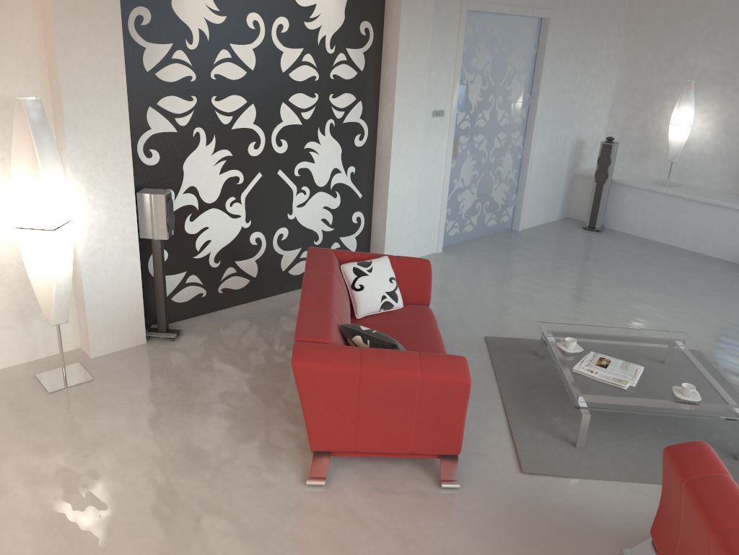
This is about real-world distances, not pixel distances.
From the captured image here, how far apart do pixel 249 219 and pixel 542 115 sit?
4.11m

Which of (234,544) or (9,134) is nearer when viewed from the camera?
(234,544)

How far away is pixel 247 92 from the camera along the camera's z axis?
192 inches

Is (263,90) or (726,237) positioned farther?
(726,237)

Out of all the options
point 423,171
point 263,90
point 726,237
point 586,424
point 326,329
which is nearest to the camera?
point 326,329

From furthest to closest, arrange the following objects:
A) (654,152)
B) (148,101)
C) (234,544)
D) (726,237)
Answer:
(654,152) → (726,237) → (148,101) → (234,544)

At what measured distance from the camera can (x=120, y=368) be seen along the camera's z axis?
4361 mm

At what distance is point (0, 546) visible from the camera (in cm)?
286

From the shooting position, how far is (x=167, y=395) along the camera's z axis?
13.4 feet

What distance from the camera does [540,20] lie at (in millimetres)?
7173

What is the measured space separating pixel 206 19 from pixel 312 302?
2.23 m

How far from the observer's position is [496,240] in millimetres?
7589

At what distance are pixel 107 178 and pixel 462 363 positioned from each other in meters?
2.58

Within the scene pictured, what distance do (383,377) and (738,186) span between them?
643 centimetres

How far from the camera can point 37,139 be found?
141 inches

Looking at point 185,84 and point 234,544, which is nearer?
point 234,544

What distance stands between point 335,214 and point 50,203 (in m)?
2.66

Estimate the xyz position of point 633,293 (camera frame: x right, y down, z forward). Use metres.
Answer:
(2.57, 0.16, 6.22)

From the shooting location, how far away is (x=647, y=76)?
8193 mm

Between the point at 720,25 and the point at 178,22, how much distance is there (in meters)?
6.34

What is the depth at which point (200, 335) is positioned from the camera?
4.88 metres

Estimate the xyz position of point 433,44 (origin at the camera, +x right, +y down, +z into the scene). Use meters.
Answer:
(0.60, -2.20, 6.04)

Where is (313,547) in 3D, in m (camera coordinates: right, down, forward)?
(-0.26, 1.25, 2.97)
